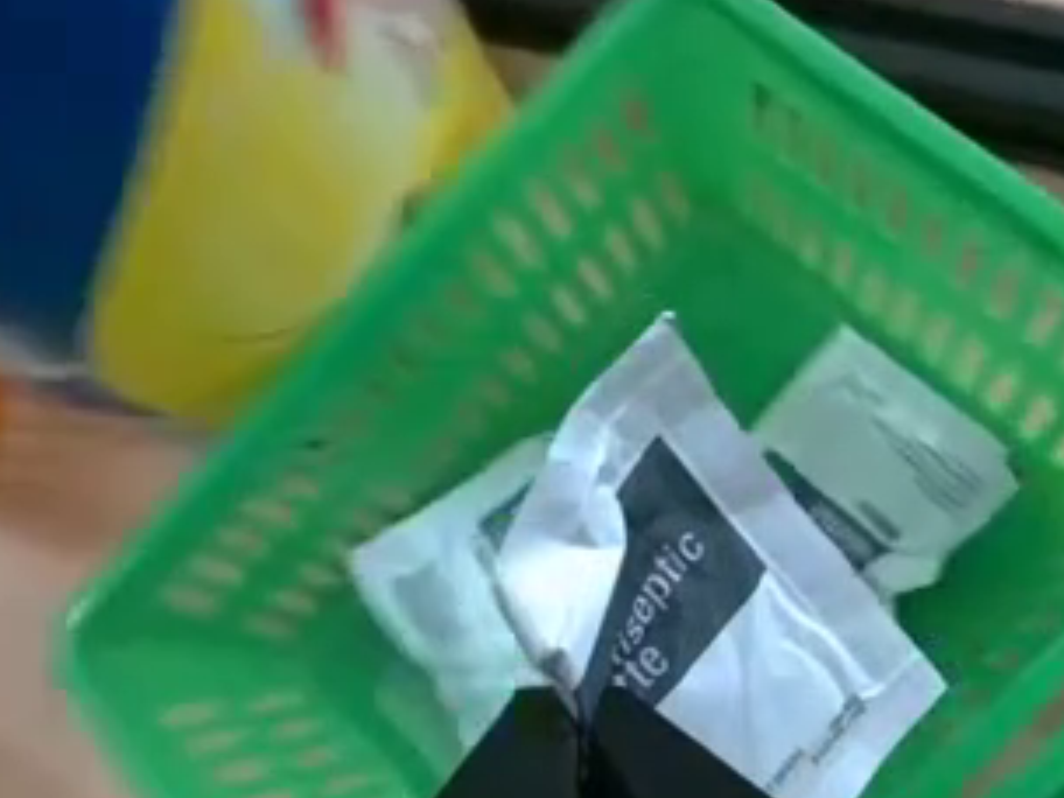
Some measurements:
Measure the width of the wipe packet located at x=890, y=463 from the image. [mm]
41 mm
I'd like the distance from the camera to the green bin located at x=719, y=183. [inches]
8.2 in
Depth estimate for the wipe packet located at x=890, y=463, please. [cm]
19.7 cm
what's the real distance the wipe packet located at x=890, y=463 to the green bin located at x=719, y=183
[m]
0.060 m
